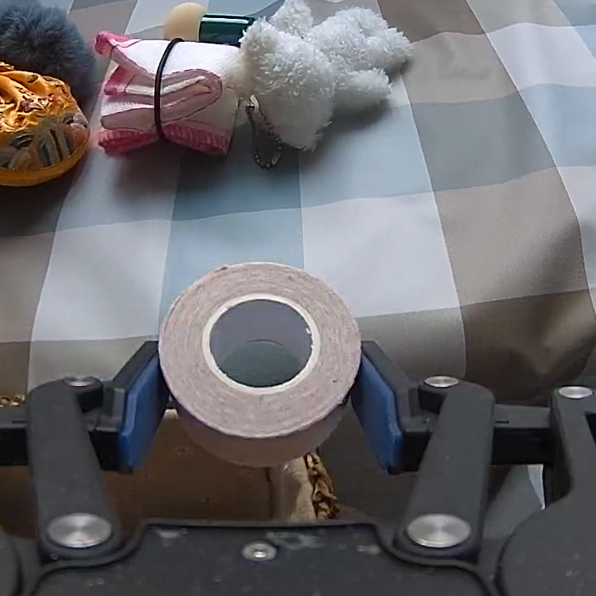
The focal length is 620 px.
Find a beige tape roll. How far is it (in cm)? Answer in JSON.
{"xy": [258, 404], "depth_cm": 12.8}
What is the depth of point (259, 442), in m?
0.125
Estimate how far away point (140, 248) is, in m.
0.285
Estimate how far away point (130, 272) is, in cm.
27.7
